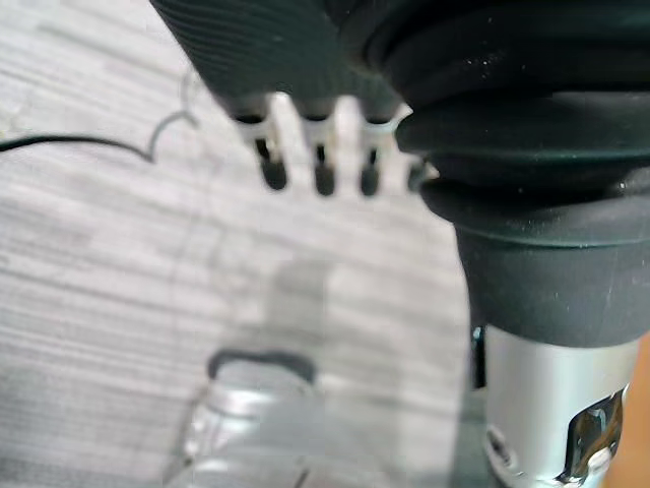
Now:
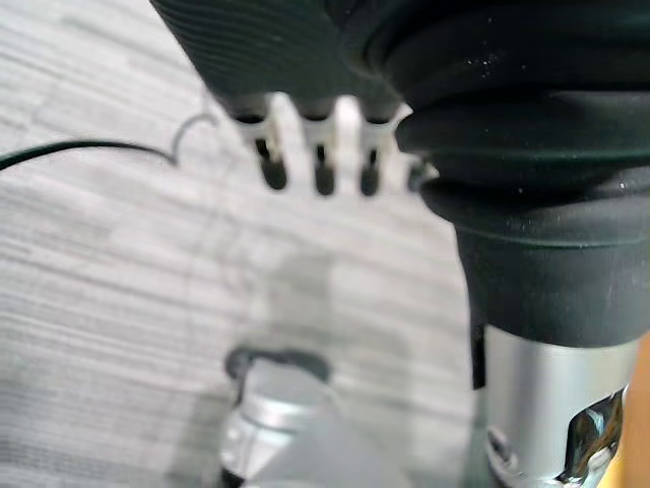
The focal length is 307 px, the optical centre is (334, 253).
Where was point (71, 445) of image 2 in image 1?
[53, 456]
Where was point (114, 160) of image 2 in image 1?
[92, 165]
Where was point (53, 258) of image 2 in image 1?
[30, 266]
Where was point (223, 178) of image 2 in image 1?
[205, 181]
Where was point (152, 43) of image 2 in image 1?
[130, 48]
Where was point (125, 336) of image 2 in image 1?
[106, 343]
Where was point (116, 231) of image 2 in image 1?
[95, 237]
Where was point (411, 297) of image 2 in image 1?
[397, 295]
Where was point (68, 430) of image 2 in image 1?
[49, 440]
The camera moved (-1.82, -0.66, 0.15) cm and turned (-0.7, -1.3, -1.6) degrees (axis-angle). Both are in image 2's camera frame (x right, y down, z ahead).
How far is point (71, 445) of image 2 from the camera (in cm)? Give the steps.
In image 1: (53, 456)
Lens distortion: small
Without the rotation = (53, 456) rotated by (0.7, 1.3, 1.6) degrees = (62, 439)
Disparity in x = 62 - 71 = -9 px, too small to triangulate
Depth by eye ≈ 46.0 cm
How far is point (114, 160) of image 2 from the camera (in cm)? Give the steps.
In image 1: (92, 165)
Lens distortion: small
Without the rotation = (92, 165) rotated by (0.7, 1.3, 1.6) degrees = (105, 156)
Disparity in x = 105 - 114 = -9 px, too small to triangulate
Depth by eye ≈ 54.3 cm
